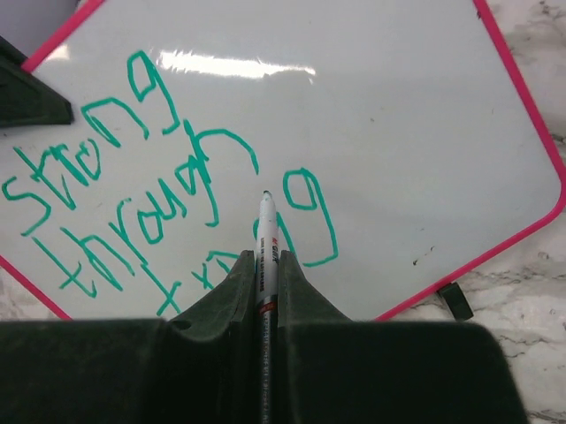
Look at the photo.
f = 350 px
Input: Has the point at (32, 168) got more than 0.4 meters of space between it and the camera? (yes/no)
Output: No.
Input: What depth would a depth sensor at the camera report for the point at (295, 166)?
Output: 0.222 meters.
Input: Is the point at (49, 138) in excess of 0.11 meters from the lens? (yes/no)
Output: Yes.
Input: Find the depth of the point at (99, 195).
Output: 0.228 meters.
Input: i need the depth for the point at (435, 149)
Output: 0.218 meters.
